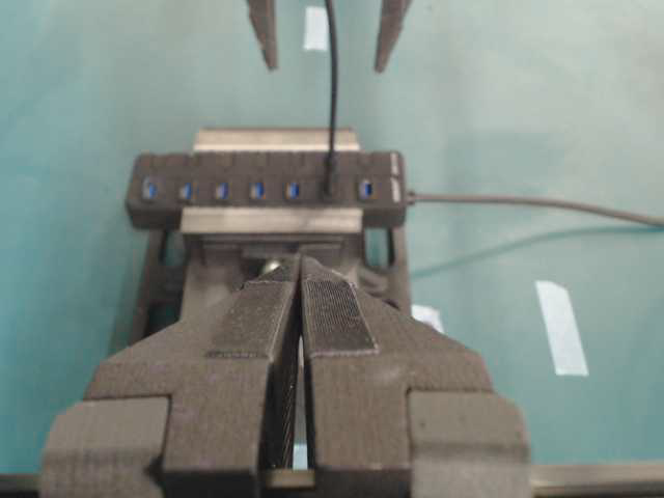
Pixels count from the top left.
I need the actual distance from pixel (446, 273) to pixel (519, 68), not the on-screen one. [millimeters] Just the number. 194
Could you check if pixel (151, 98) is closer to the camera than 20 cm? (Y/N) N.
